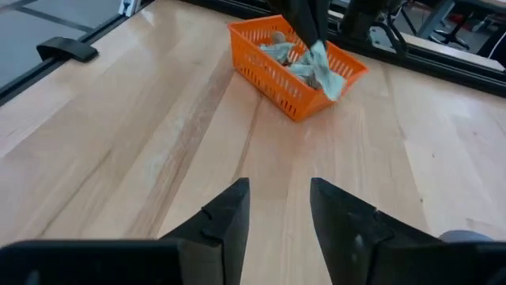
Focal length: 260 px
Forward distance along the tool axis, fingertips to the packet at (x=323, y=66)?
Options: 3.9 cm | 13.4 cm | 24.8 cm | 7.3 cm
13.4 cm

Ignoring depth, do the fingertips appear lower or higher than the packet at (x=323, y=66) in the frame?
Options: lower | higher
lower

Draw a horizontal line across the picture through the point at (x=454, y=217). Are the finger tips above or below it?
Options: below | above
above

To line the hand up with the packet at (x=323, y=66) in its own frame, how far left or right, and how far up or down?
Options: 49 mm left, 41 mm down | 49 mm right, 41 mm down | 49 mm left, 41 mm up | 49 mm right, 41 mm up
49 mm right, 41 mm up

